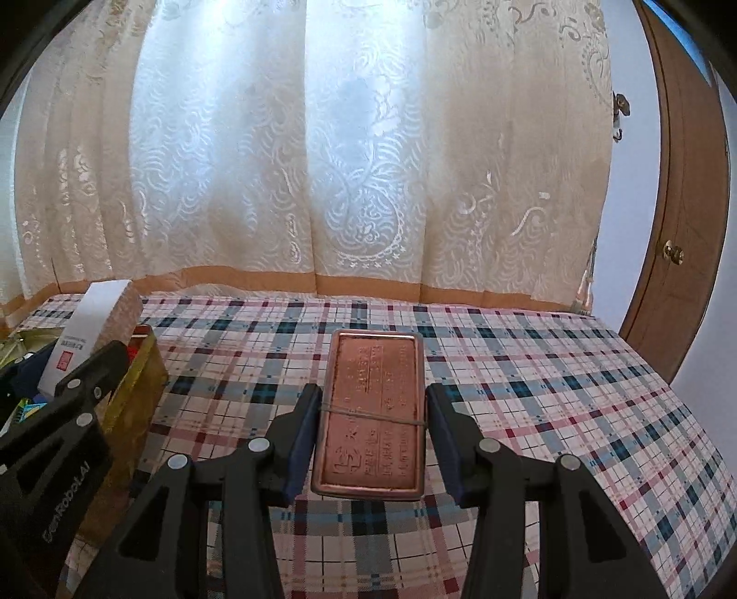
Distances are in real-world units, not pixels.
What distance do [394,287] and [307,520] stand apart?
31.8cm

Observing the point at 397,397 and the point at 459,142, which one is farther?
the point at 459,142

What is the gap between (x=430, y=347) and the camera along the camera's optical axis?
1.035 feet

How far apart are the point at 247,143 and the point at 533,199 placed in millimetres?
384

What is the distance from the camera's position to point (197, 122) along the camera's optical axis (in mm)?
270

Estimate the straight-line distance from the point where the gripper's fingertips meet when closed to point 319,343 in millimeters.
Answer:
182

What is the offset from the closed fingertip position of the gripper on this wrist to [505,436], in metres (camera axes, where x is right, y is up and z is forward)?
(0.111, -0.063, 0.075)

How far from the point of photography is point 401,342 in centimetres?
12.8

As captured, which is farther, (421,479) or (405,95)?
(405,95)

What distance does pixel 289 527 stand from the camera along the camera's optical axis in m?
0.130

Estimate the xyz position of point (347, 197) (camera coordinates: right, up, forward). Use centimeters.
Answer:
(-3.1, 14.8, 32.7)

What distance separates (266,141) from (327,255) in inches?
6.83

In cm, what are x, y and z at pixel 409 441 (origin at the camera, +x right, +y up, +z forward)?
(1.4, -4.6, 9.9)

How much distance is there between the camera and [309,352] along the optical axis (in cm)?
28.6

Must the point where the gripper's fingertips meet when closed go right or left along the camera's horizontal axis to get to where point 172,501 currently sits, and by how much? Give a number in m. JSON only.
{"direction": "left", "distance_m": 0.050}

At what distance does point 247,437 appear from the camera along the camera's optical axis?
0.185m

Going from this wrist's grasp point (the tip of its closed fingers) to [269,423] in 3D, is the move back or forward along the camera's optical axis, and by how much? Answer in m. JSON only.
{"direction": "forward", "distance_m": 0.071}

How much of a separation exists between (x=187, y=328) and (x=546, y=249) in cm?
51.3

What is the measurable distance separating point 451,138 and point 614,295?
0.493m

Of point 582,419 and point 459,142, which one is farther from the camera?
point 459,142

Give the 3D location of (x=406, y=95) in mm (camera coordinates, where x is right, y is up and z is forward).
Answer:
(39, 257, 252)

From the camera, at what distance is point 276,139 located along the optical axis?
267 mm

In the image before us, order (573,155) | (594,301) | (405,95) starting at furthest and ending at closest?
(594,301), (573,155), (405,95)

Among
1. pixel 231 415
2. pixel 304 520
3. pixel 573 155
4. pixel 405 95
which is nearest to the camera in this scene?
pixel 304 520

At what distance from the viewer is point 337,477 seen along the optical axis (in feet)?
0.291

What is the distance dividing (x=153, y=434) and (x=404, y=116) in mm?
404

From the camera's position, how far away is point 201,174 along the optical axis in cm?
31.1
